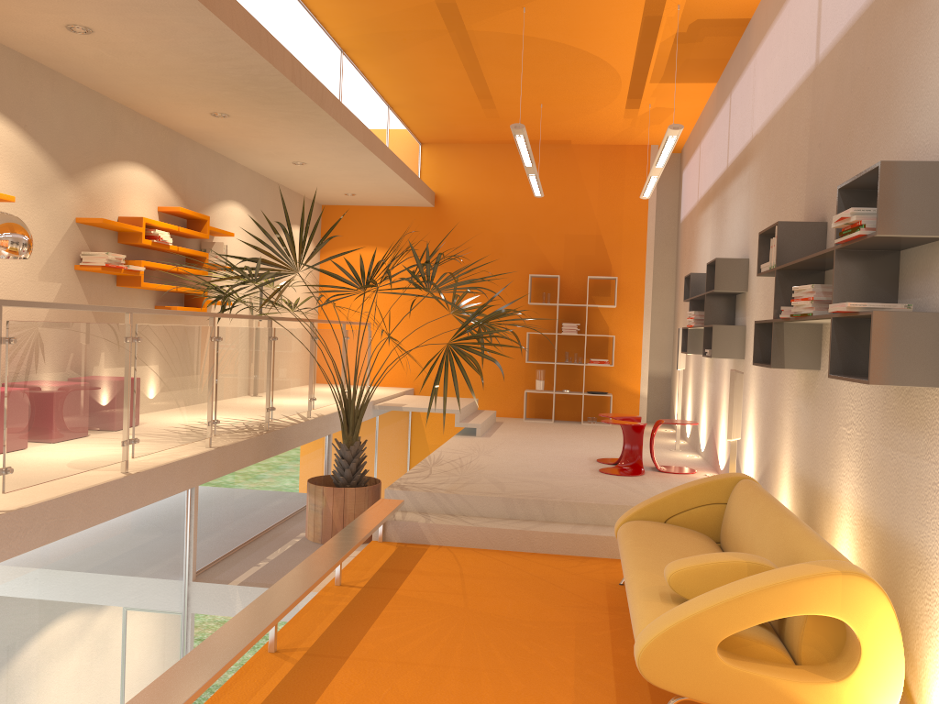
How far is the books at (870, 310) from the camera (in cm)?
309.4
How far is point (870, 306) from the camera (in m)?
3.10
